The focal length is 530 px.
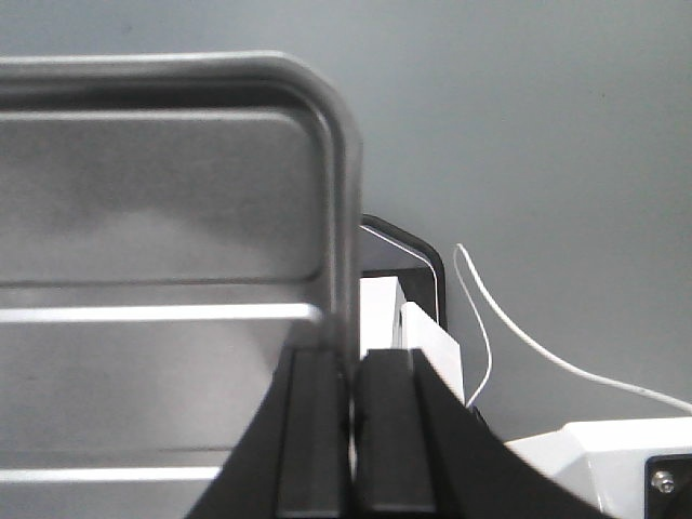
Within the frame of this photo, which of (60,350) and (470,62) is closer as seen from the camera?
(60,350)

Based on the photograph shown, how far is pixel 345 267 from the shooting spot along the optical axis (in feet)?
0.407

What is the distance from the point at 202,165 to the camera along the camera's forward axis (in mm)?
116

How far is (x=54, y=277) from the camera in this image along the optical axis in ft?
0.419

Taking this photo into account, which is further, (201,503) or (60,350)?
(60,350)

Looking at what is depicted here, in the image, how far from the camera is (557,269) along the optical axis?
1.046 meters

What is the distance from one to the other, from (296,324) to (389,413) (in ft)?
0.128

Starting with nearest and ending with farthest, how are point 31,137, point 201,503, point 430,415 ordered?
point 201,503, point 430,415, point 31,137

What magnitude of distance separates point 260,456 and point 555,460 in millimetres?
305

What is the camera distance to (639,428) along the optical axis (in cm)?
32.2

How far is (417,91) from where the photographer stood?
87.4cm

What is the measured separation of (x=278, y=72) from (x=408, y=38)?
2.740 ft

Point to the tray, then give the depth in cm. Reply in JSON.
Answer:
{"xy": [163, 216], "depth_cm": 12.0}

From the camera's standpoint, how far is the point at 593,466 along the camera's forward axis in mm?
317

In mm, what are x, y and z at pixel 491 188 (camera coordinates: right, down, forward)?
(270, -99, 1001)

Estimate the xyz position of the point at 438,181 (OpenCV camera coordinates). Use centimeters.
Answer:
(17.1, -11.3, 99.9)

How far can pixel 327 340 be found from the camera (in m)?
0.127

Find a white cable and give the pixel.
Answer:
[520,334]

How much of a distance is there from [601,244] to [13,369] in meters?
1.060
